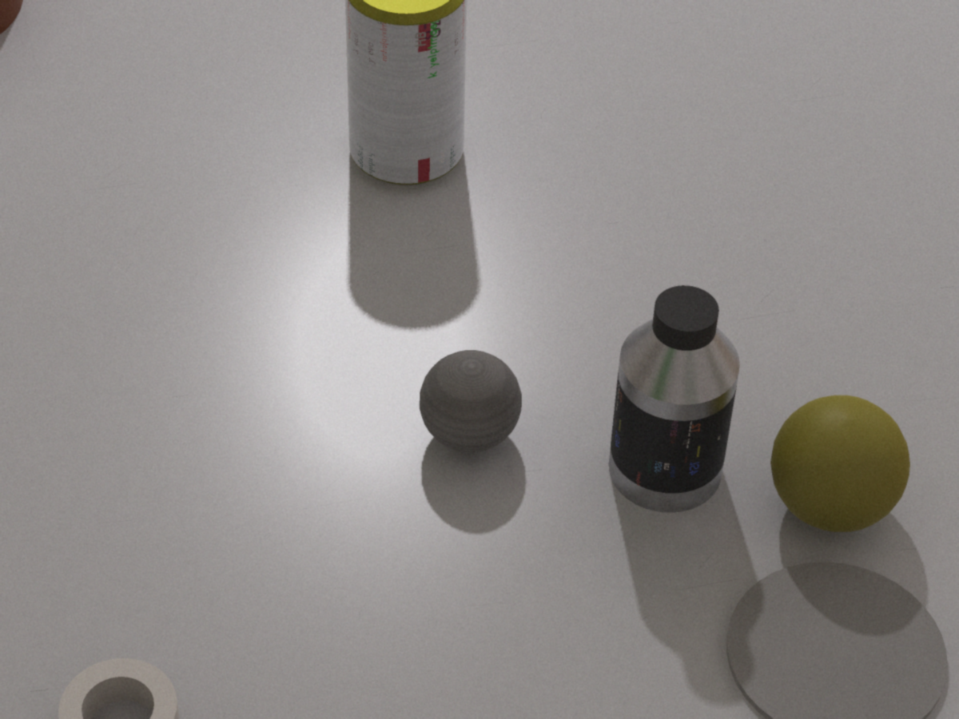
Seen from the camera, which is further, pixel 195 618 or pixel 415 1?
pixel 415 1

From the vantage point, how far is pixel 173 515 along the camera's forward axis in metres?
1.042

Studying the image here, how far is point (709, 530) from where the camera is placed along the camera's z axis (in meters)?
1.043

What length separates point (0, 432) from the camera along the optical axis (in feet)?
3.530

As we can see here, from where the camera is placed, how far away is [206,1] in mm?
1321

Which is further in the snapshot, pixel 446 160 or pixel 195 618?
pixel 446 160

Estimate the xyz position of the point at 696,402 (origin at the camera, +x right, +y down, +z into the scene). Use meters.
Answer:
(0.101, 0.020, 0.992)

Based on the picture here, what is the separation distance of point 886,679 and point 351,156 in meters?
0.446

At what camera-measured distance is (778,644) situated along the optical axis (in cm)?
99.3

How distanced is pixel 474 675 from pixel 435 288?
0.830 feet

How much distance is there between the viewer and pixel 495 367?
1.048 metres

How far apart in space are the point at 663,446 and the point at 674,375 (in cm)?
4.3

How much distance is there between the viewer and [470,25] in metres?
1.310

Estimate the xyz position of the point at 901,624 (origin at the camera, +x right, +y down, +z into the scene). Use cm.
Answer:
(19.9, 12.5, 100.2)

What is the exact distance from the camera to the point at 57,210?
118.9 centimetres

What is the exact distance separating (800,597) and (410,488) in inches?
7.83
